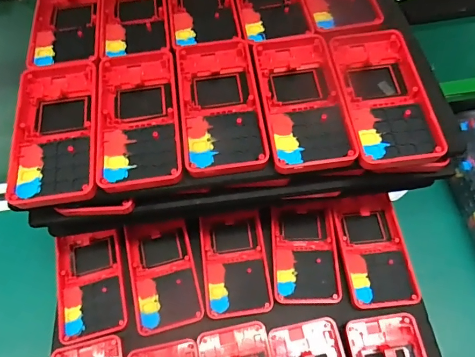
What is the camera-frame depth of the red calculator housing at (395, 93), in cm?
29.6
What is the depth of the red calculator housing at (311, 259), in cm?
36.4
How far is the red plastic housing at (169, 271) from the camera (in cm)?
36.7
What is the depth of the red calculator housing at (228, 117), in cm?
30.0
